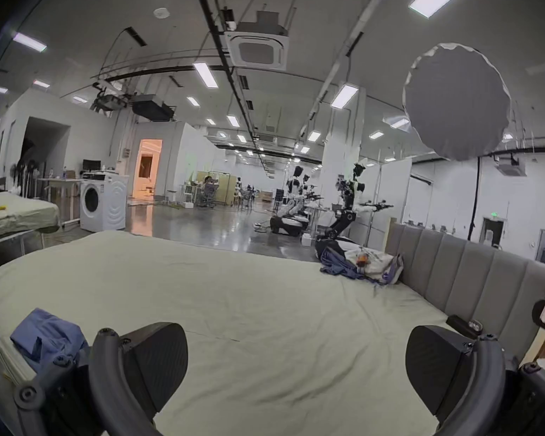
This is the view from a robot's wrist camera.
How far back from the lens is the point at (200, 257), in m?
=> Roughly 1.02 m from the viewpoint.
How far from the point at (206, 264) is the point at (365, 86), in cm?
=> About 729 cm, straight-line.
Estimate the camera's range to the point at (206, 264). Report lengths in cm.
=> 93 cm or so.
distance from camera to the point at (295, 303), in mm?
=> Close to 690 mm.
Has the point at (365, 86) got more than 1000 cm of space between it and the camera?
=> no
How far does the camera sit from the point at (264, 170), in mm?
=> Looks like 7588 mm.
